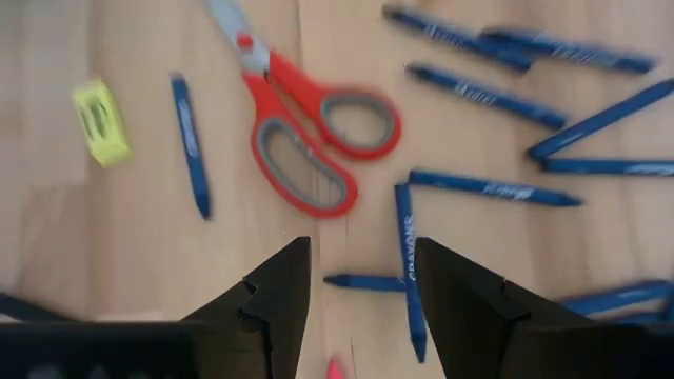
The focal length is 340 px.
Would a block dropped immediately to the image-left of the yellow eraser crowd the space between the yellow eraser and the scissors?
no
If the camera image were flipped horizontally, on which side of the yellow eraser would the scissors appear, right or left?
left
